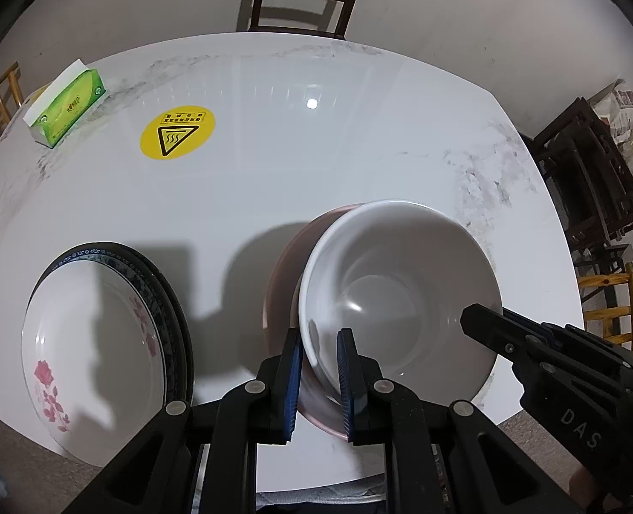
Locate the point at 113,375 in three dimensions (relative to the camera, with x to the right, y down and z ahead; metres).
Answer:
(-0.177, 0.099, 0.158)

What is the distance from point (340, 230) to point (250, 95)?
0.289m

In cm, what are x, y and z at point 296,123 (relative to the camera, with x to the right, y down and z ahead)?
(-2.5, -16.3, 29.1)

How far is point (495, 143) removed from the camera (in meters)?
0.392

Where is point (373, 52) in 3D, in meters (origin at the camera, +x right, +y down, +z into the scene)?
(0.115, -0.430, 0.417)

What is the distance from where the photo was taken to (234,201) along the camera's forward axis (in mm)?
240

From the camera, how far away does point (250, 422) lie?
62 mm

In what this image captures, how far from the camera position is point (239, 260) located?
0.729 feet

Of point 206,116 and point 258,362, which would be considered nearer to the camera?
point 258,362

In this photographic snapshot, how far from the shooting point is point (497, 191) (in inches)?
13.21

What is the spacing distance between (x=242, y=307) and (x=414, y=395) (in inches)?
6.63

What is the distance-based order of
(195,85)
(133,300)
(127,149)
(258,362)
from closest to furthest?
(133,300), (258,362), (127,149), (195,85)

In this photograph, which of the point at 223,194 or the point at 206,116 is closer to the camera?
the point at 223,194

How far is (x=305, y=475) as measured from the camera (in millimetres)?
168

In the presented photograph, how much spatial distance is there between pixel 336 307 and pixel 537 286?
1.148 feet

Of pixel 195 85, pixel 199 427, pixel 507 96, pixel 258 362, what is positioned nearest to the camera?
pixel 199 427

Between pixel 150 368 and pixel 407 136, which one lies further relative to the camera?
pixel 407 136

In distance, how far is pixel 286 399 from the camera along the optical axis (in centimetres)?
7.2

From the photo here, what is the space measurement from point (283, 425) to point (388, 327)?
0.114 meters

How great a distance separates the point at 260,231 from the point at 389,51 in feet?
1.724

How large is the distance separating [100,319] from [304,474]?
0.225m

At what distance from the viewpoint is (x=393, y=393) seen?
70 mm

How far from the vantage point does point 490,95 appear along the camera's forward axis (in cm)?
49.6
